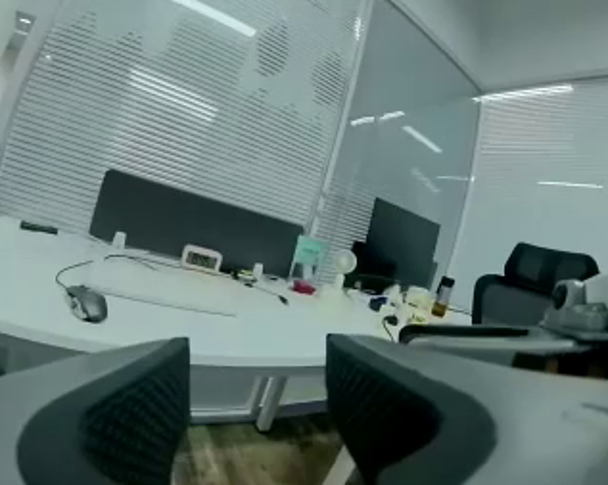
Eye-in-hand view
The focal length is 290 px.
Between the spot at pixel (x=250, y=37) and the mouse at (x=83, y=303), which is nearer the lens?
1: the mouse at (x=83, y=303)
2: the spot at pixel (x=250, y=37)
1
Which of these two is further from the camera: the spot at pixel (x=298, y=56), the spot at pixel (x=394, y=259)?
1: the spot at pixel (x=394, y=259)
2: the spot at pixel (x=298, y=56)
1
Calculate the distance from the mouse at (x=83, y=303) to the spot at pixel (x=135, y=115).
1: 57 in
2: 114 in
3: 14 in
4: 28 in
4
